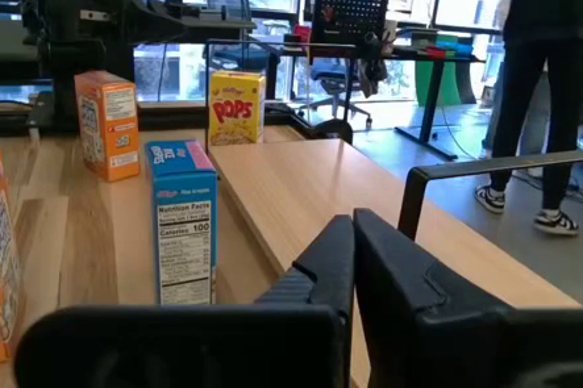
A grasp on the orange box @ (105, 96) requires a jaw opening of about seventy-four millimetres.
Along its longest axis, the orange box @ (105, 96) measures one hundred thirty-four millimetres.
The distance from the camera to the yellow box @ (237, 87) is five hundred sixty-two millimetres.
